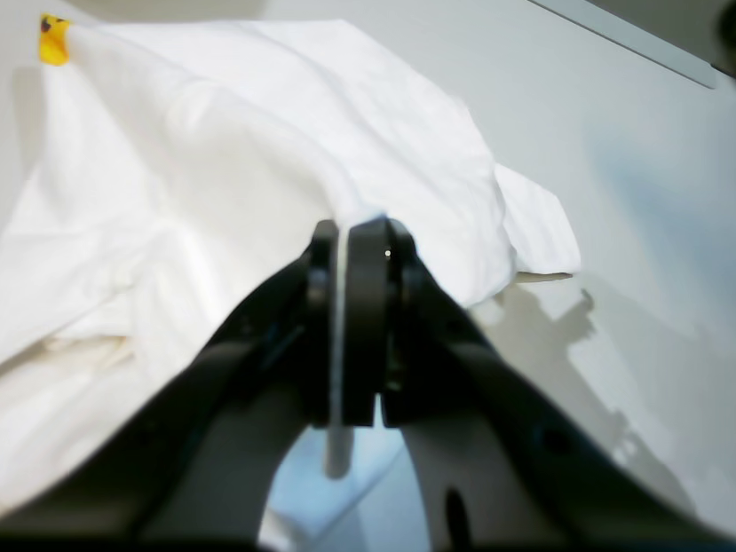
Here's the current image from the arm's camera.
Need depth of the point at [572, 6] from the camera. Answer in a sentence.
The point at [572, 6] sits 21.4 in from the camera.
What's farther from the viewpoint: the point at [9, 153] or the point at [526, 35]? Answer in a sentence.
Between the point at [9, 153] and the point at [526, 35], the object deeper in the scene is the point at [526, 35].
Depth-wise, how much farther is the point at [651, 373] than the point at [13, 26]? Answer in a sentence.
Subtracting the depth of the point at [13, 26] from that of the point at [651, 373] gives 2.7 in.
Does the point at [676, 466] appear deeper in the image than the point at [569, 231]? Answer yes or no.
no
